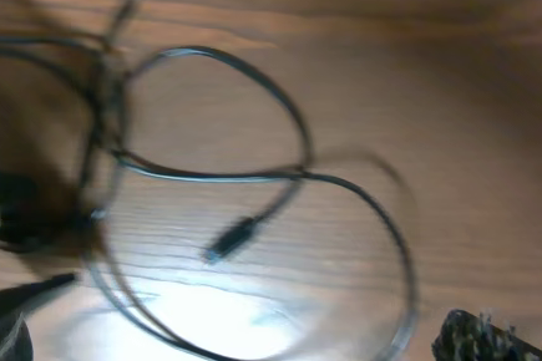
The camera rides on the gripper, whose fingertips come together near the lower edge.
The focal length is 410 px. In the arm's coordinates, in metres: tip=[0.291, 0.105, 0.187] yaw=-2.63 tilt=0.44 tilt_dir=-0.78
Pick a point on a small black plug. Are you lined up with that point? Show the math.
Small black plug: at (237, 235)
Where the gripper would land: (263, 257)
Offset right in the image ≈ -0.019 m
Offset up in the image ≈ 0.015 m
Image right, in the arm's axes = (cos(yaw), sin(yaw)) = (cos(-2.63), sin(-2.63)) = (-0.872, -0.490)
Image up, in the arm's axes = (-sin(yaw), cos(yaw)) = (0.490, -0.872)
Move = offset right * image right + offset up * image up = -0.019 * (-0.872, -0.490) + 0.015 * (0.490, -0.872) = (0.024, -0.004) m
New position = tip + move = (0.291, 0.105) + (0.024, -0.004) = (0.315, 0.101) m
Distance to move = sqrt(0.024^2 + (-0.004)^2) = 0.024 m
Lined up (within 0.02 m)? 0.024 >= 0.02, so no
